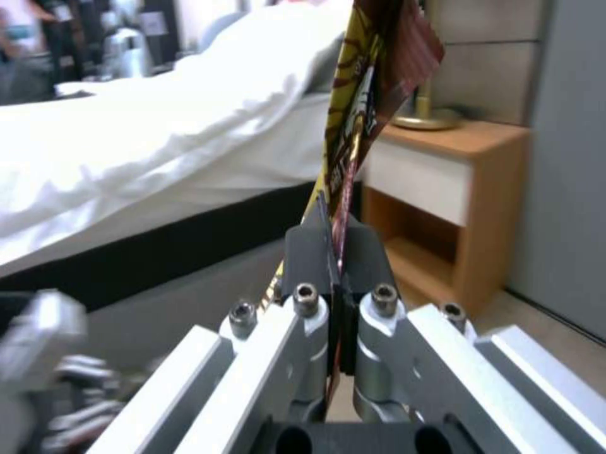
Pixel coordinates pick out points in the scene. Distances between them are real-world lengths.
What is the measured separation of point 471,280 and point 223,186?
0.765m

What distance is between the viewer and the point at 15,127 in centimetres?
68.3

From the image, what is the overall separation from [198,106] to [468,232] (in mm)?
774

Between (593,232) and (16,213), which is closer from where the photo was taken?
(16,213)

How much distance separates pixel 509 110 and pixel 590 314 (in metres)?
0.519

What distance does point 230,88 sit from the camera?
2.764ft

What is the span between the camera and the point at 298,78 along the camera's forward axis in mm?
932

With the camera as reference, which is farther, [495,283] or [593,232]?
[495,283]

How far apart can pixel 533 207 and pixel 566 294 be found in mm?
221

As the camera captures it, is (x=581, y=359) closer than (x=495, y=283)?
Yes

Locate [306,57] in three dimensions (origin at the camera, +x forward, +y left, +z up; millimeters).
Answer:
(964, -12, 401)

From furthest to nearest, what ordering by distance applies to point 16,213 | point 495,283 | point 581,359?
point 495,283
point 581,359
point 16,213

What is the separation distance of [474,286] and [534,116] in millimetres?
425

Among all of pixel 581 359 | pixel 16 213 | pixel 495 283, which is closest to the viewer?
pixel 16 213

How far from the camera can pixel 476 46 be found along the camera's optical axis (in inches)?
39.58

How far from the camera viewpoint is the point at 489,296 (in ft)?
3.390

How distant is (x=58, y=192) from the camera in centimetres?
65.4

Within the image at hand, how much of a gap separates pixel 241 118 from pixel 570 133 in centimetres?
92.0

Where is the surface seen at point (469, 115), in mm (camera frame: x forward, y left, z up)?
(1070, -591, 297)

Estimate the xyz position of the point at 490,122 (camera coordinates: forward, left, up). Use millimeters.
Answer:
(1005, -625, 260)

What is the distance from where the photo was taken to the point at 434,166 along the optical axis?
858mm

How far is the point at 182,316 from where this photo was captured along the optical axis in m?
0.884

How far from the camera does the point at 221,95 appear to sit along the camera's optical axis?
0.823 m
